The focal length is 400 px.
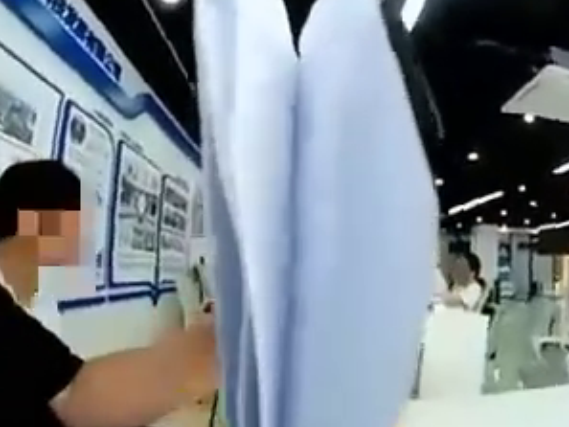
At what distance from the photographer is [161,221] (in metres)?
3.673

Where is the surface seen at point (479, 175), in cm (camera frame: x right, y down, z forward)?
(263.2, -55.0, 500.4)

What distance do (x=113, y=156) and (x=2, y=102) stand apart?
1203 millimetres

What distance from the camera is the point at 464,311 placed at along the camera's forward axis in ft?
6.398

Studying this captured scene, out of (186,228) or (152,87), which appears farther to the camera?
(186,228)

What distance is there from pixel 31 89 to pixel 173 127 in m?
2.324

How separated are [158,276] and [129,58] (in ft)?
6.360

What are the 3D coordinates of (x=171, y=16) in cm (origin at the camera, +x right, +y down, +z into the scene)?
(-85.2, -152.2, 274.9)

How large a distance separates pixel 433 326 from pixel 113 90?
2.477 metres

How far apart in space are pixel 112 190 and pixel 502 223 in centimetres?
473.5

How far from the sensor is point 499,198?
4.919 meters

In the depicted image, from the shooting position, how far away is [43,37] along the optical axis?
5.315 ft

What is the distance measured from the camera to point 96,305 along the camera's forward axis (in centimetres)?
234.8

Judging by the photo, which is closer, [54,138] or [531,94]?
[54,138]

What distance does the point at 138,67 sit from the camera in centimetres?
293.4

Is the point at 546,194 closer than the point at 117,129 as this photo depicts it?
No

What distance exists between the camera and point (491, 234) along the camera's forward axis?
4.893 meters

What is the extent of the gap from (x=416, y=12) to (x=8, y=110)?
2.220 m

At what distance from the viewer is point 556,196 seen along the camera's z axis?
4.737 metres

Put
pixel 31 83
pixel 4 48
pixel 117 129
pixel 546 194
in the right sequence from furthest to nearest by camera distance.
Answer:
pixel 546 194 > pixel 117 129 > pixel 31 83 > pixel 4 48

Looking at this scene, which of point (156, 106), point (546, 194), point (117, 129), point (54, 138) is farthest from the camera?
point (546, 194)

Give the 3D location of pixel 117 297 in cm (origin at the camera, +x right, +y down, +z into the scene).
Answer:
(-119.2, 59.0, 267.3)

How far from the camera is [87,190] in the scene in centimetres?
222.0
